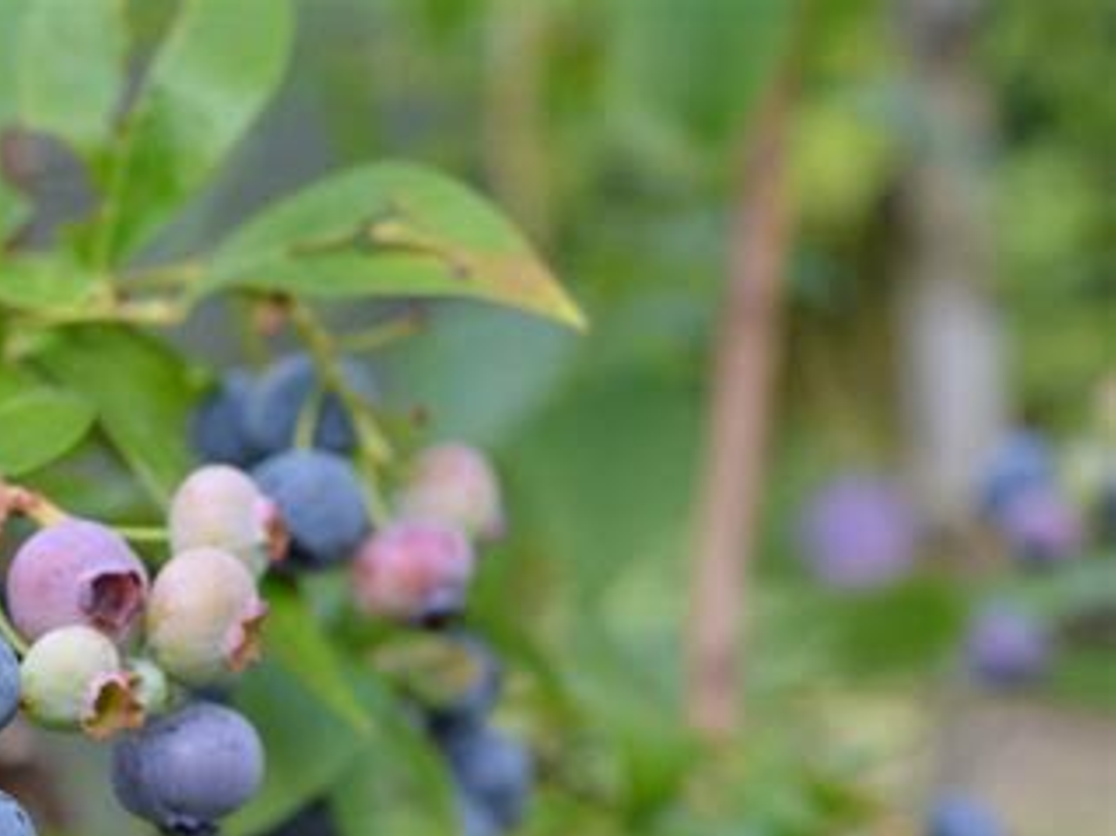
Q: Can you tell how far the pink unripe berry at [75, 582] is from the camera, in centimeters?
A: Looks like 32.6 cm.
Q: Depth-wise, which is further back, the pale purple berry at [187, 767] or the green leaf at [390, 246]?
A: That's the green leaf.
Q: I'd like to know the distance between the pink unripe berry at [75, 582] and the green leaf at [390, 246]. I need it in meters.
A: roughly 0.081 m
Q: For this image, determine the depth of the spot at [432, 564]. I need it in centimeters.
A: I'd estimate 38.7 cm.
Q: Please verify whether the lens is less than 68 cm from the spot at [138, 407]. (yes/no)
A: Yes
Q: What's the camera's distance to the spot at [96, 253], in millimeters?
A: The depth is 402 mm.
